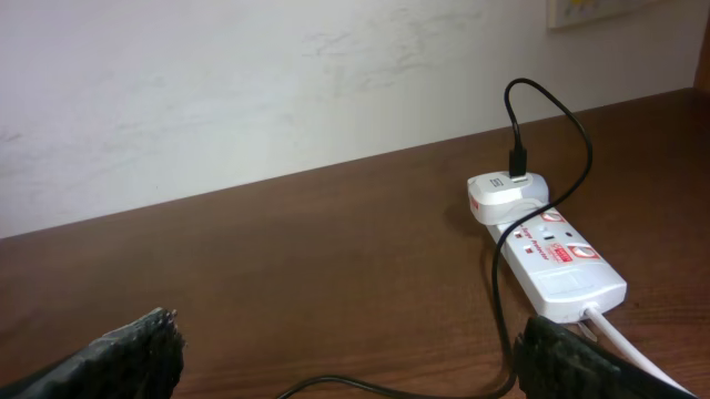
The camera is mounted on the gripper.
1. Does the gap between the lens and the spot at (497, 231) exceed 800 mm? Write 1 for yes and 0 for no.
0
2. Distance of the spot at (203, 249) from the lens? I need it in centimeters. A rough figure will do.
48 cm
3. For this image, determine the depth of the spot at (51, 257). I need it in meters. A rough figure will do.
0.57 m
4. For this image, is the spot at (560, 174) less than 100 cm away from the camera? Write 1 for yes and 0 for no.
1
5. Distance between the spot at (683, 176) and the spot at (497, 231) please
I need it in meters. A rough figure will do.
0.23 m
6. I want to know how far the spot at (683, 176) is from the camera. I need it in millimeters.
392 mm
